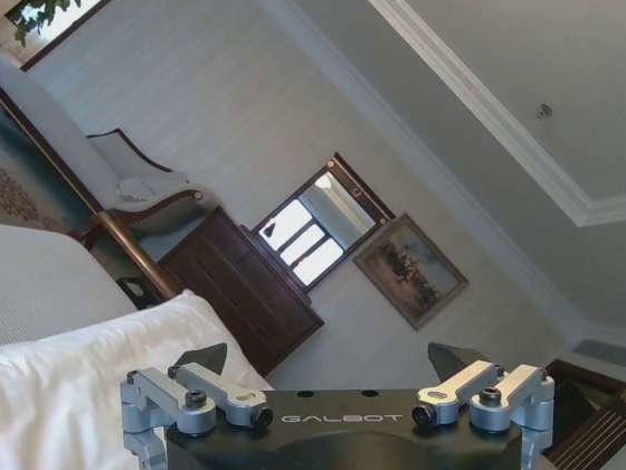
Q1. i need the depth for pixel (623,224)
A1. around 245.8 cm

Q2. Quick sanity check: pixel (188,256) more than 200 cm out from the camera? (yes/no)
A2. yes

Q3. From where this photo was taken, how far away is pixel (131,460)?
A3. around 64.0 cm

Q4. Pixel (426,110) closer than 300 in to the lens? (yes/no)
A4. yes

